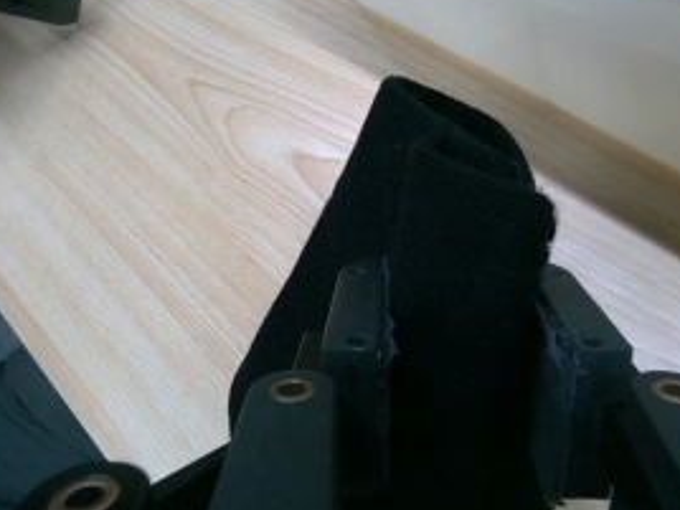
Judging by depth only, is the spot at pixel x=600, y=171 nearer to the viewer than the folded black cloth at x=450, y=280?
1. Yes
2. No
2
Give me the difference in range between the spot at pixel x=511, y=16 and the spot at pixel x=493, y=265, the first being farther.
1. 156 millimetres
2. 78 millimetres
2
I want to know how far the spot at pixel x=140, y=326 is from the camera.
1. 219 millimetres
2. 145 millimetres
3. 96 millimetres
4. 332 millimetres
1
